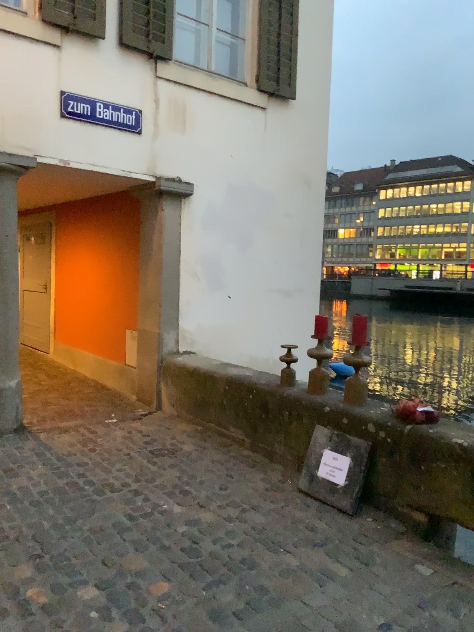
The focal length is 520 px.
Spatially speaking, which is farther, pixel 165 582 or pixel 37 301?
pixel 37 301

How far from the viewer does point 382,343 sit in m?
3.50

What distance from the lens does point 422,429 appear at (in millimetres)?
3082

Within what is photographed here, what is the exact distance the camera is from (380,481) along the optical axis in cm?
322

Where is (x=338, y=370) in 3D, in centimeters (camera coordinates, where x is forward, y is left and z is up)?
(368, -72, -43)

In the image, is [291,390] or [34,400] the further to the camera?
[34,400]

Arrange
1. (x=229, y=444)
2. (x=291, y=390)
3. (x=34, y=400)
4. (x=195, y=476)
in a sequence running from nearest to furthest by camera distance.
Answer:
(x=195, y=476), (x=291, y=390), (x=229, y=444), (x=34, y=400)

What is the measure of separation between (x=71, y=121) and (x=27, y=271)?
4.32 feet

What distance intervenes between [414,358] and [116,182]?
2.97 metres

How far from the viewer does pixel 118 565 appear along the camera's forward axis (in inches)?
97.6

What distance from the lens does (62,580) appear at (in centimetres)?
234

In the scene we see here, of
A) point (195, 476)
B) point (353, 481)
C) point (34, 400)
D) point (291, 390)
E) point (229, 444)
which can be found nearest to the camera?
point (353, 481)

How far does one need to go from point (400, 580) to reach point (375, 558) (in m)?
0.20

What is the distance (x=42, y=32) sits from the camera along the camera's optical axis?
422cm

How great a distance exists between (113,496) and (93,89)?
3346mm

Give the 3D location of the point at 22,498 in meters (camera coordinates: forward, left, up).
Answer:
(3.11, 1.27, -1.12)

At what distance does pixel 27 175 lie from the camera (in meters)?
4.19

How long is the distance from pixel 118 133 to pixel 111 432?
2.62 m

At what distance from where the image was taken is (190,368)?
4789mm

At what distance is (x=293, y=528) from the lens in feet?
9.75

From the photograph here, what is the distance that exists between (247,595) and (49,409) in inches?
117

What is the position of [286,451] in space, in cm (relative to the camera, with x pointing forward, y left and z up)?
(389, -37, -106)

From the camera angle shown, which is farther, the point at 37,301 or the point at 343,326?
the point at 37,301
